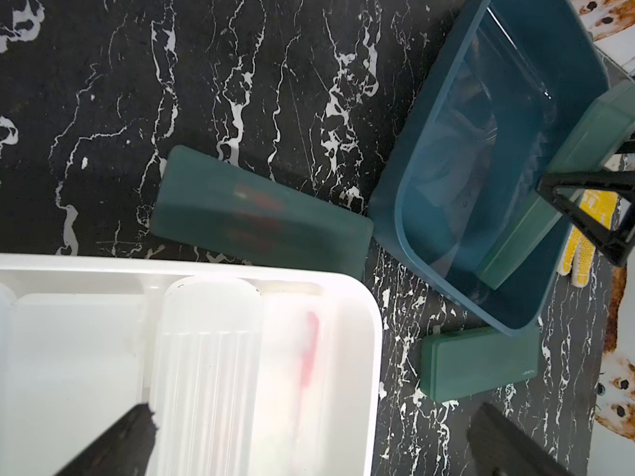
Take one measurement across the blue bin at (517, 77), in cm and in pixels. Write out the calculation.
Physical size: about 34.3 cm
Edges: (439, 291), (568, 2)
Size in the image = sqrt((568 - 439)^2 + (291 - 2)^2) = 316 px
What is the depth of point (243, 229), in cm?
27.4
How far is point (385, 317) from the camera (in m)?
0.373
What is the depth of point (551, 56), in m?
0.419
